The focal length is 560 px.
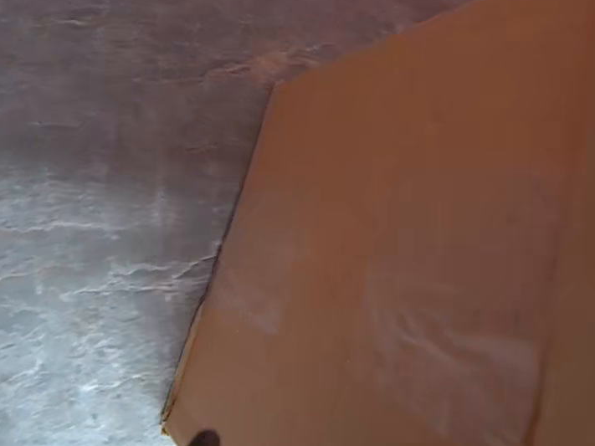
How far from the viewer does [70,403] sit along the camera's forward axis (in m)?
0.21

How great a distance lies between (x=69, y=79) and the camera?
0.675ft

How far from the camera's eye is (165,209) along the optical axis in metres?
0.22

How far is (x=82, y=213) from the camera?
8.30 inches

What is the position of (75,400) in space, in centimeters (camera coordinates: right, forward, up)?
(-7.3, 21.4, -5.4)

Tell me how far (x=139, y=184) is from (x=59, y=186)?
26mm

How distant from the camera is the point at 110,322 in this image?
0.711ft

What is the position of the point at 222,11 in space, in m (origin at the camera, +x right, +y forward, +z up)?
(-0.030, 0.227, 0.081)

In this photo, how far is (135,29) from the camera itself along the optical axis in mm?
214

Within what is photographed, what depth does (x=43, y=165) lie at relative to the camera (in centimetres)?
20.5

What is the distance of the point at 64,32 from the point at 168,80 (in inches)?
1.50

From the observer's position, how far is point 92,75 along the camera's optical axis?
0.685 feet

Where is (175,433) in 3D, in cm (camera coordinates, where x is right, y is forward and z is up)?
(-4.0, 21.3, -6.6)

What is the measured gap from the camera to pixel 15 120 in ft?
0.66
